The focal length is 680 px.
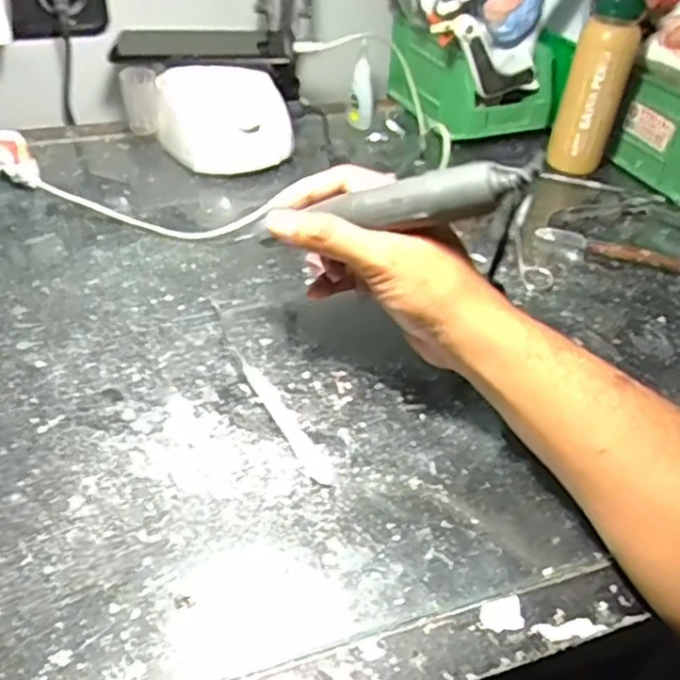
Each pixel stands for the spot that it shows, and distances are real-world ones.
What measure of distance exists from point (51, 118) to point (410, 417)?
0.532 metres

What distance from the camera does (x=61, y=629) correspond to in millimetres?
294

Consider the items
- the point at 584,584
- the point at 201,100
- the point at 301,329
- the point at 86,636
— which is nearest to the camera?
the point at 86,636

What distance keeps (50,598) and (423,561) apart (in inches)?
6.93

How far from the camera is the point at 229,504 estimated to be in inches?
13.76

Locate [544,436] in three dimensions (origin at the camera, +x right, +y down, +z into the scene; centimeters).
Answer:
(10.4, 4.9, 34.5)

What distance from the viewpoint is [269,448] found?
0.380 metres

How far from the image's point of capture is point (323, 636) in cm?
30.3

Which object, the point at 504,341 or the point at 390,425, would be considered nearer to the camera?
the point at 504,341

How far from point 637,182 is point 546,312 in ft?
0.825

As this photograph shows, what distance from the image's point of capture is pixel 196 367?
43.1 centimetres

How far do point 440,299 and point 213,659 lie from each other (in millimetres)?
209

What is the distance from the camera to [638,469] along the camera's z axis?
313 millimetres

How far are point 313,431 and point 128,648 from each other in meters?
0.152

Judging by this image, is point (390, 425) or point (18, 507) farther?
point (390, 425)

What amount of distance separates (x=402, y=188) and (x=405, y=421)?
134mm

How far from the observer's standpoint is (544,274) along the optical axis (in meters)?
0.529

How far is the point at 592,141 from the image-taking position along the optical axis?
2.134ft

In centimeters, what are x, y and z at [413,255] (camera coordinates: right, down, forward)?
(3.9, -4.4, 36.5)

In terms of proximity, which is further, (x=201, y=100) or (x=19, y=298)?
(x=201, y=100)

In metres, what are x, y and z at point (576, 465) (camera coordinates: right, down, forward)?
(0.116, 0.062, 0.331)

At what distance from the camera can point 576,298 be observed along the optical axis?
51.1 centimetres

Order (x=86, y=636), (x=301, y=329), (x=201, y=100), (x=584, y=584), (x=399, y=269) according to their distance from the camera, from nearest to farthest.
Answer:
(x=86, y=636) < (x=584, y=584) < (x=399, y=269) < (x=301, y=329) < (x=201, y=100)
